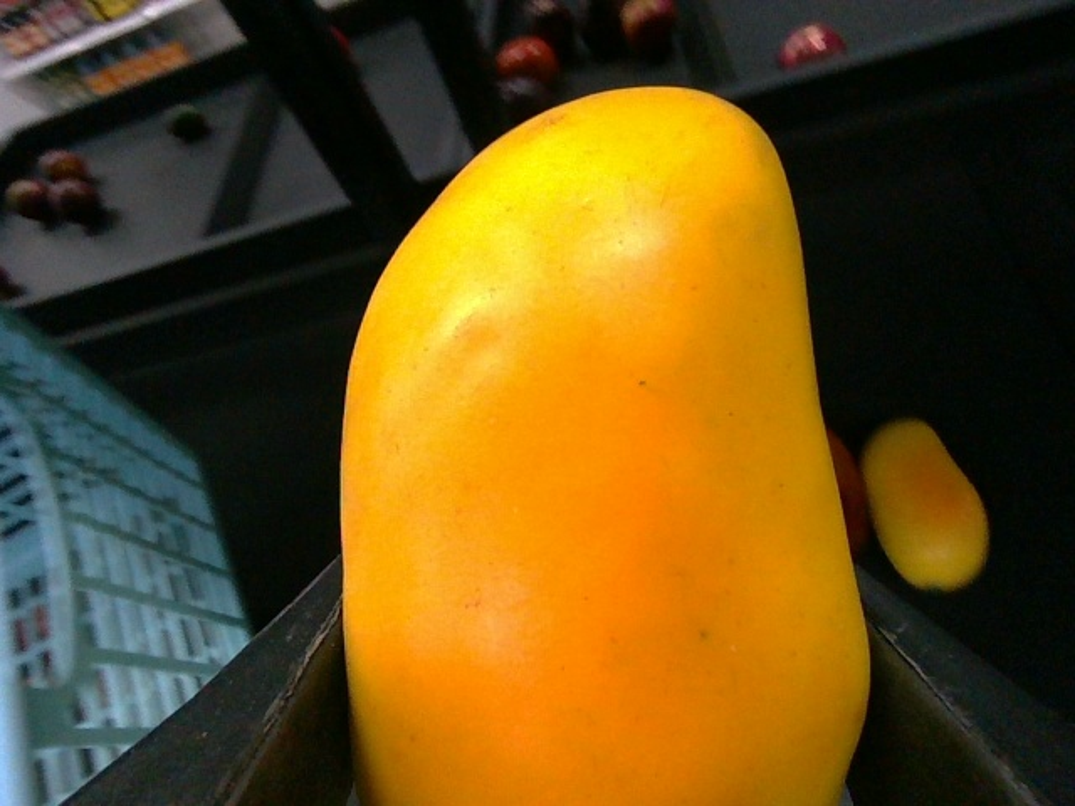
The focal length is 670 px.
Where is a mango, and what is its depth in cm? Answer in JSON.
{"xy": [590, 487], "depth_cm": 6.3}
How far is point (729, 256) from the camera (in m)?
0.07
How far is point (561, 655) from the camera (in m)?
0.06
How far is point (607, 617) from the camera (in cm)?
6.2
